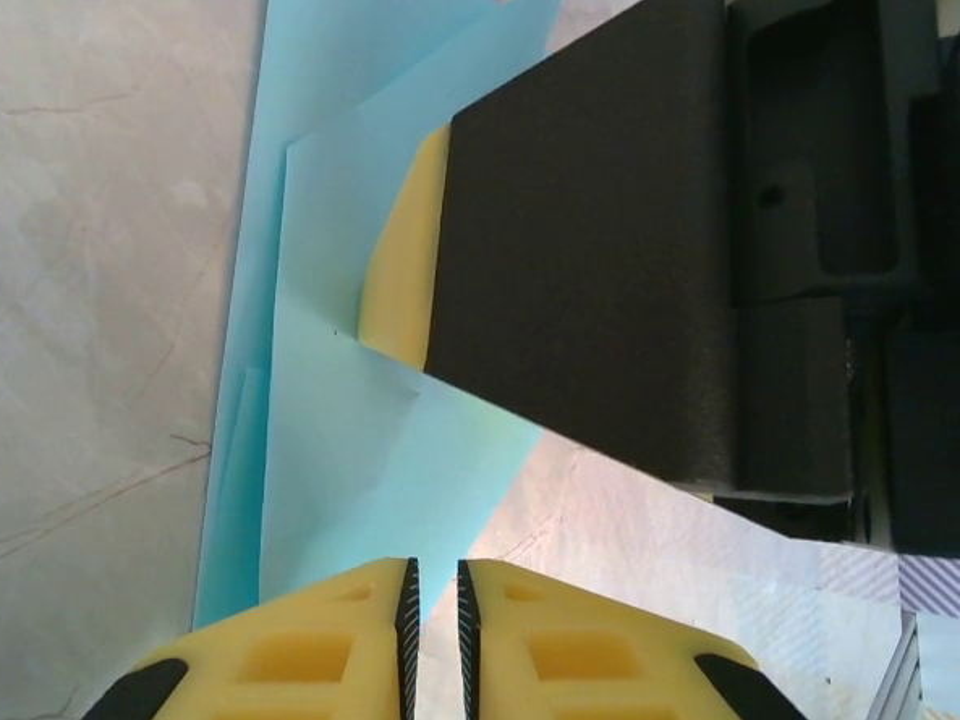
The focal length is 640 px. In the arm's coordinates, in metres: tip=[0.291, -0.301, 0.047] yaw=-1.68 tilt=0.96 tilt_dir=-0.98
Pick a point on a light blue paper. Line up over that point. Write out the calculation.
Light blue paper: pixel (389, 461)
Going straight down, the gripper lands at: (313, 560)
Gap right in the image: about 0.017 m
Gap up in the image: about 0.016 m
Image right, in the arm's axes = (cos(yaw), sin(yaw)) = (cos(-1.68), sin(-1.68)) = (-0.109, -0.994)
Image up, in the arm's axes = (-sin(yaw), cos(yaw)) = (0.994, -0.109)
Move = gap right * image right + gap up * image up = 0.017 * (-0.109, -0.994) + 0.016 * (0.994, -0.109) = (0.014, -0.019) m
New position = tip + move = (0.291, -0.301) + (0.014, -0.019) = (0.305, -0.320) m
Distance to move = sqrt(0.014^2 + (-0.019)^2) = 0.024 m
Lined up to begin with (within 0.02 m)? 0.024 >= 0.02, so no
